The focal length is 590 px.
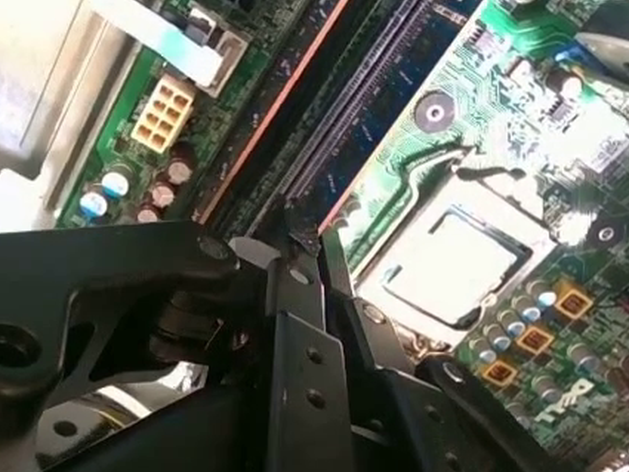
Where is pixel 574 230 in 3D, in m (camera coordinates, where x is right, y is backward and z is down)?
(0.086, -0.199, -0.002)

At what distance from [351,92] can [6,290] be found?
11.5cm

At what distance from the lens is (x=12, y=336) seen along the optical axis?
0.069 m

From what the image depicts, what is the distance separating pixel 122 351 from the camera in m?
0.098

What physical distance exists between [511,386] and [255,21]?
167 mm

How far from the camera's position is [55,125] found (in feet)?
0.602

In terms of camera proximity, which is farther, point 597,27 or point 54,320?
point 597,27

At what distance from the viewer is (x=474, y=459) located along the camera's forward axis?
0.086 m

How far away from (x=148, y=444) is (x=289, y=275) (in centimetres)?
5.8

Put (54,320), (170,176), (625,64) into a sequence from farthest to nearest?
(170,176) > (625,64) > (54,320)

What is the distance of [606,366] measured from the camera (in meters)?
0.230

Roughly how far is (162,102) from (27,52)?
5.1 cm

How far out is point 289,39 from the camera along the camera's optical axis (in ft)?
0.520

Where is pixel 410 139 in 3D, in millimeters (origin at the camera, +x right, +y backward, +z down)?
(29, -180, -29)

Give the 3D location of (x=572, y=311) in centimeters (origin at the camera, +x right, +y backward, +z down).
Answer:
(8.9, -20.7, 2.7)

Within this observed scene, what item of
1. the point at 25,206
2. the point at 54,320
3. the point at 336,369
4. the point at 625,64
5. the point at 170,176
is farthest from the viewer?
the point at 25,206

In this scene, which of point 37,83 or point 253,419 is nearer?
point 253,419

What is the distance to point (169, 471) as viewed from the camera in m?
0.067

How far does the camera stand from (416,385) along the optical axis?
0.100 metres

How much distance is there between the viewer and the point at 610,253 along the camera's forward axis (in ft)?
0.673

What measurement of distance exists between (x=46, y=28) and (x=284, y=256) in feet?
0.350

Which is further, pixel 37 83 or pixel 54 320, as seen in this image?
pixel 37 83

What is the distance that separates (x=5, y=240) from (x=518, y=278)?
16.5 centimetres
